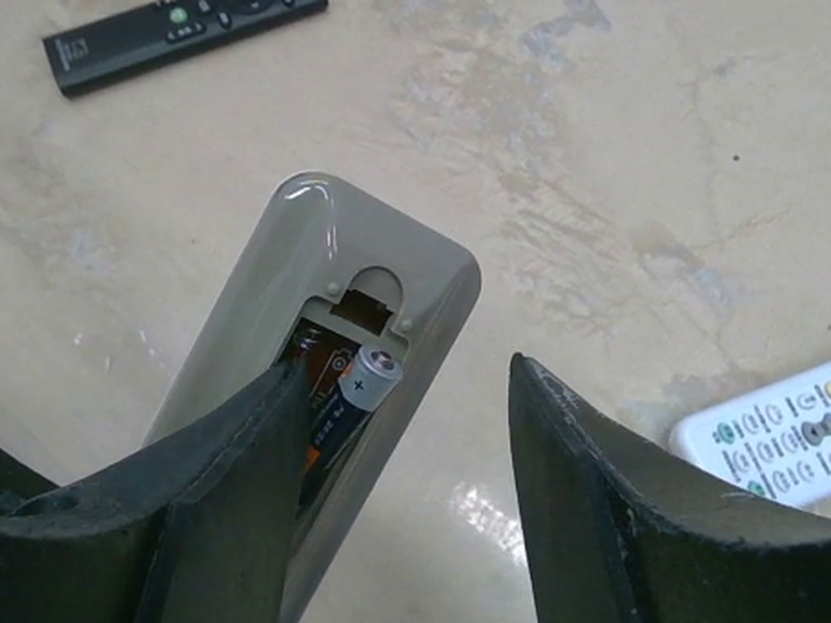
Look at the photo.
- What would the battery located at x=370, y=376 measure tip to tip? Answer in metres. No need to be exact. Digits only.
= 0.03
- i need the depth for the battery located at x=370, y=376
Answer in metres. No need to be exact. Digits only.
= 0.14
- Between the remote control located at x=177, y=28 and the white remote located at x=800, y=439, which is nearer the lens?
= white remote
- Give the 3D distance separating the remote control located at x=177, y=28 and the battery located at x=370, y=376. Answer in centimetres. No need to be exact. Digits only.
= 31
